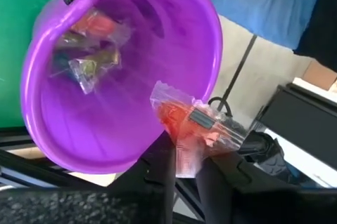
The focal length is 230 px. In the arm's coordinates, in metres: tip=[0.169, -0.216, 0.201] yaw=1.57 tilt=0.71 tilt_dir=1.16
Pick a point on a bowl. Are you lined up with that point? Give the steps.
Bowl: pixel (64, 147)
Where the gripper would land if it went straight down: (55, 31)
Offset right in the image ≈ -0.043 m (as if seen from straight overhead; perspective puts the point's pixel right of the landing spot)
Offset up in the image ≈ -0.046 m
Image right, in the arm's axes = (cos(yaw), sin(yaw)) = (cos(1.57), sin(1.57)) = (0.001, 1.000)
Image up, in the arm's axes = (-sin(yaw), cos(yaw)) = (-1.000, 0.001)
Move = offset right × image right + offset up × image up = -0.043 × (0.001, 1.000) + (-0.046) × (-1.000, 0.001) = (0.046, -0.043) m
New position = tip + move = (0.169, -0.216) + (0.046, -0.043) = (0.215, -0.259) m
Length of the move = √(0.046² + (-0.043)²) = 0.063 m
Lined up (within 0.02 m)? 0.063 ≥ 0.02, so no
